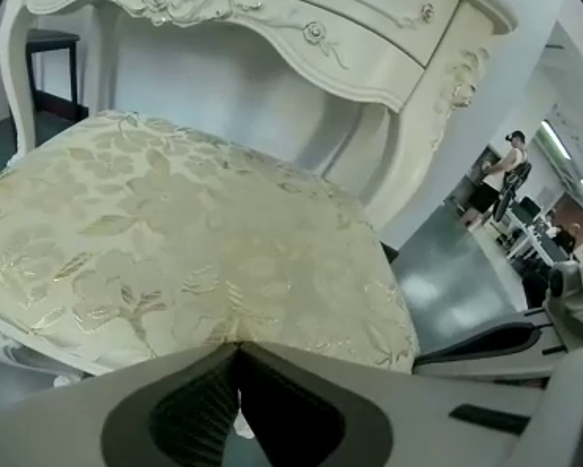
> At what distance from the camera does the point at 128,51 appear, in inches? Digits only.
23.7
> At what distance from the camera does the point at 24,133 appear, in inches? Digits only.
14.9
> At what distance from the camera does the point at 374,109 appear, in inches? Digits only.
24.3
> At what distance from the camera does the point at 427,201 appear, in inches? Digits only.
35.5
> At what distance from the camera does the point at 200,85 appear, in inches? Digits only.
27.6
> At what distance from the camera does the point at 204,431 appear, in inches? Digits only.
2.7
